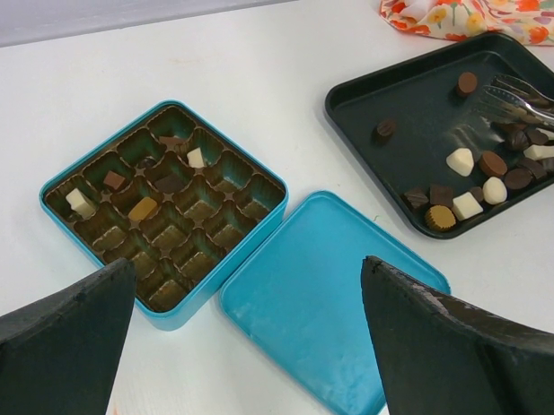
Quick one: tapping the brown chocolate at x=440, y=193 to move it nearer the small brown square at x=115, y=179. right or left side, as seen in the image?
Right
A person facing the same way as the camera: which side of the small brown square at x=115, y=179 is the brown chocolate at x=440, y=193 on for them, right or left?
Right
